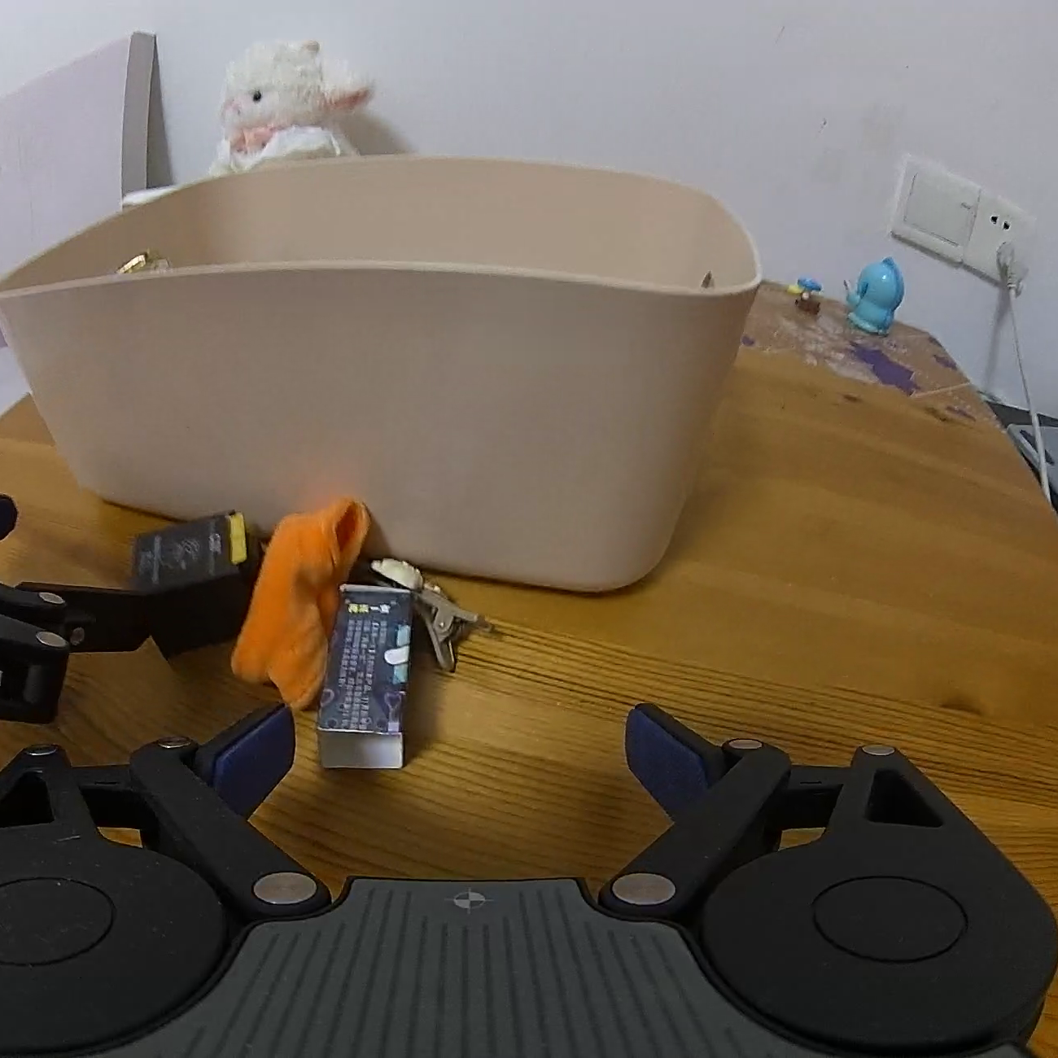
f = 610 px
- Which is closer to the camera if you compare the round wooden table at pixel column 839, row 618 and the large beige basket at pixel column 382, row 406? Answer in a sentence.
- Comparing how far the round wooden table at pixel column 839, row 618 and the large beige basket at pixel column 382, row 406 are from the camera, the nearer is the large beige basket.
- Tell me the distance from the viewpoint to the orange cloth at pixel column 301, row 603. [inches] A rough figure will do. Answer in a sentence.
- The estimated depth of the orange cloth at pixel column 301, row 603 from the camera is 7 in.
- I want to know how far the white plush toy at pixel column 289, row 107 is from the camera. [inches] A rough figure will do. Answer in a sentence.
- The range from the camera to the white plush toy at pixel column 289, row 107 is 16 in.
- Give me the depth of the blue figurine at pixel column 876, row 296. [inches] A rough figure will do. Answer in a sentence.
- Along the camera's viewing axis, the blue figurine at pixel column 876, row 296 is 16 in out.
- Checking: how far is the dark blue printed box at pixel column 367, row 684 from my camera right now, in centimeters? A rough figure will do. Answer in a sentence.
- The dark blue printed box at pixel column 367, row 684 is at a depth of 17 cm.
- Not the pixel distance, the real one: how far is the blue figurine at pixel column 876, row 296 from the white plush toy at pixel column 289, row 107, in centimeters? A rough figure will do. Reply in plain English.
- Straight-line distance, the blue figurine at pixel column 876, row 296 to the white plush toy at pixel column 289, row 107: 55 cm.
